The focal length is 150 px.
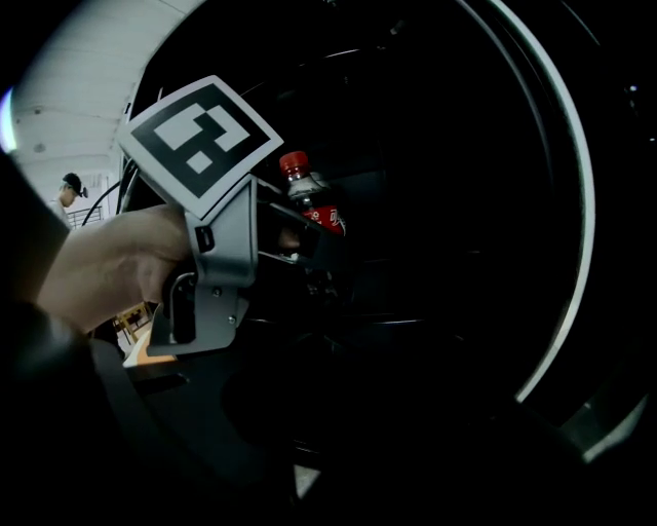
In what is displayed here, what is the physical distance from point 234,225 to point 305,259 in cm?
5.6

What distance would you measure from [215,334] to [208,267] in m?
0.06

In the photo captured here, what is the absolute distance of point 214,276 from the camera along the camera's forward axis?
82 millimetres

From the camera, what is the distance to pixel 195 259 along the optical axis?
71 millimetres

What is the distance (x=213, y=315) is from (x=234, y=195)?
0.291ft

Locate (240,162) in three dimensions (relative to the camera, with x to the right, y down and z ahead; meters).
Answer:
(-0.053, -0.059, 0.078)

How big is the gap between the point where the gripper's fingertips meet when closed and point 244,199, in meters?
0.10

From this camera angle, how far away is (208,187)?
68mm

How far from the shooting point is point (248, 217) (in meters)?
0.09

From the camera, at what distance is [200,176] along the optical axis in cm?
6.4

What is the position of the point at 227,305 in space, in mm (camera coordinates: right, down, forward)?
(-77, 35, 104)

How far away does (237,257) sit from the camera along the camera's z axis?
87 mm

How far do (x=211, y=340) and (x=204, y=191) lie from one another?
10.9 centimetres

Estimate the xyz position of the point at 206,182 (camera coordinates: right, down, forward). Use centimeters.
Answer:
(-6.7, -4.3, 6.7)

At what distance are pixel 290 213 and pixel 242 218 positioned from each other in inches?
1.33

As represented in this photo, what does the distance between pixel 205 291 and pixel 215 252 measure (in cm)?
3.9

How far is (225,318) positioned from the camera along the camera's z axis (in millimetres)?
104

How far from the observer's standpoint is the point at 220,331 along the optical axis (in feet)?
0.33

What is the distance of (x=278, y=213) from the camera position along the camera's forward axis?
106mm
